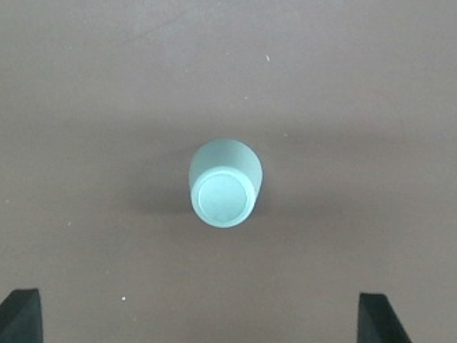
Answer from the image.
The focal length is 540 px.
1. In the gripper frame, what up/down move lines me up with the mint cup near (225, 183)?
4.1 centimeters down
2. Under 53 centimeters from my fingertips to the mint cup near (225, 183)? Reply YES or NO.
YES
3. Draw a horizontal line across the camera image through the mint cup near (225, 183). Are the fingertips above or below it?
below
